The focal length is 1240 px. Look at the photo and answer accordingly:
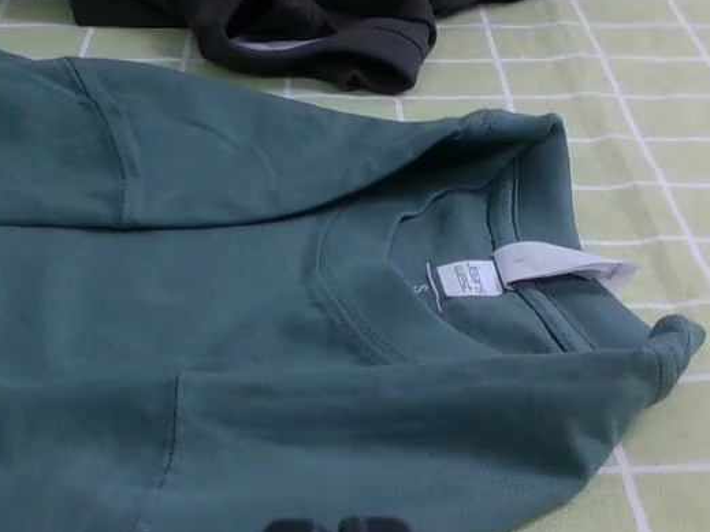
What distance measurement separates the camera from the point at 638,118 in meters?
0.504

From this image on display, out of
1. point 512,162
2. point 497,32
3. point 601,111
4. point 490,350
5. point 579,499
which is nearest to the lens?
point 579,499

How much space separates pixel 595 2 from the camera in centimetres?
60.7

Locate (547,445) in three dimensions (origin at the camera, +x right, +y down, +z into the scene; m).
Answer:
(0.050, 0.047, 0.324)

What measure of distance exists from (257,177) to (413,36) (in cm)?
12.2

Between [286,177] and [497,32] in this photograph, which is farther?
[497,32]

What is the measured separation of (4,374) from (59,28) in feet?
0.876

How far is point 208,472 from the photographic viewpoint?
1.072ft

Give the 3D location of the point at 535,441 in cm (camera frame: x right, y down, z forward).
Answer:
(4.7, 4.6, 32.5)

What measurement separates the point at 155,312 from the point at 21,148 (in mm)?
106

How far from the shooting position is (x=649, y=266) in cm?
41.3

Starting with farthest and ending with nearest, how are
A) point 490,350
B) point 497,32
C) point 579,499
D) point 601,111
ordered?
point 497,32 > point 601,111 > point 490,350 > point 579,499

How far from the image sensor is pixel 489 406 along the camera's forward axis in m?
0.327

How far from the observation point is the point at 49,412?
345mm

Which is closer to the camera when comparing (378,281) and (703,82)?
(378,281)

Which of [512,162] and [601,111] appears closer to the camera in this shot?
[512,162]

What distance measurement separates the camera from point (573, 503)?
0.319 meters

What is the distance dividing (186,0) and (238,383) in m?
0.264

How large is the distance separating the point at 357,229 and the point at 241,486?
0.408ft

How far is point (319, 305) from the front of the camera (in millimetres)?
381

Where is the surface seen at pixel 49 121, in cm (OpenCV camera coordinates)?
(-11.3, -5.4, 45.8)

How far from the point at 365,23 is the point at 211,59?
0.070 m

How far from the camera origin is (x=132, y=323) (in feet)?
1.257
